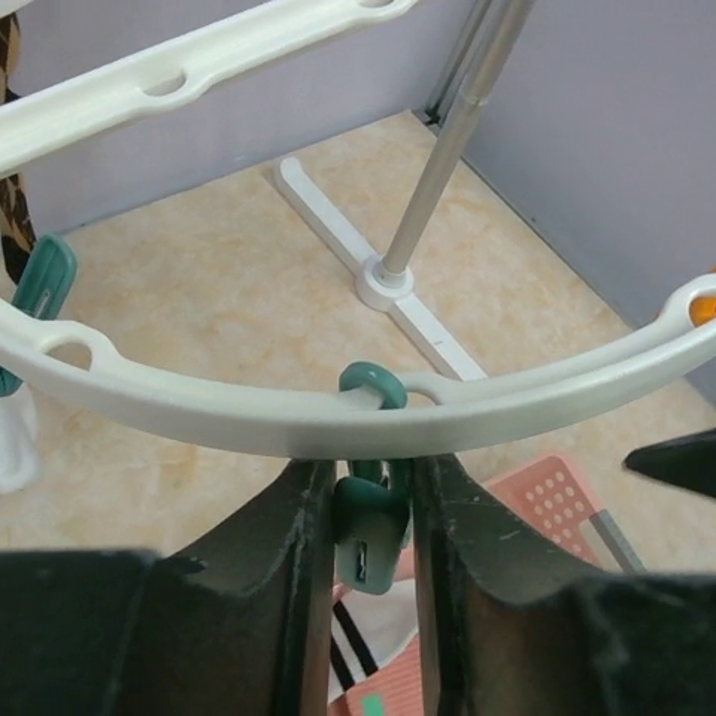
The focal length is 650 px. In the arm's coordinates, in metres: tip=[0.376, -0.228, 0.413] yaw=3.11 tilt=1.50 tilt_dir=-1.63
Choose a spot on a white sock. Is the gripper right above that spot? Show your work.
White sock: pixel (375, 618)
Where the gripper would land: (211, 693)
Error right in the image: about 0.107 m
Error up in the image: about 0.047 m
Image right, in the arm's axes = (cos(yaw), sin(yaw)) = (cos(3.11), sin(3.11)) = (-1.000, 0.032)
Image up, in the arm's axes = (-sin(yaw), cos(yaw)) = (-0.032, -1.000)
Move = error right * image right + error up * image up = 0.107 * (-1.000, 0.032) + 0.047 * (-0.032, -1.000) = (-0.109, -0.044) m
Goal = tip + move = (0.376, -0.228) + (-0.109, -0.044) = (0.267, -0.272) m
Length of the move = sqrt((-0.109)^2 + (-0.044)^2) = 0.118 m
Lined up (within 0.02 m)? 0.118 >= 0.02, so no
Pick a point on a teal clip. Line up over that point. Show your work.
Teal clip: pixel (370, 492)
Where the gripper would land: (211, 693)
Error right in the image: about -0.006 m, ignoring height (the point only appears right of the landing spot because of the viewpoint)
Error up in the image: about -0.021 m, ignoring height (the point only appears above the landing spot because of the viewpoint)
Image right, in the arm's axes = (cos(yaw), sin(yaw)) = (cos(3.11), sin(3.11)) = (-1.000, 0.032)
Image up, in the arm's axes = (-sin(yaw), cos(yaw)) = (-0.032, -1.000)
Move = error right * image right + error up * image up = -0.006 * (-1.000, 0.032) + (-0.021) * (-0.032, -1.000) = (0.007, 0.021) m
Goal = tip + move = (0.376, -0.228) + (0.007, 0.021) = (0.383, -0.207) m
Length of the move = sqrt(0.007^2 + 0.021^2) = 0.022 m
Lined up before the move (within 0.02 m)? 0.022 >= 0.02, so no
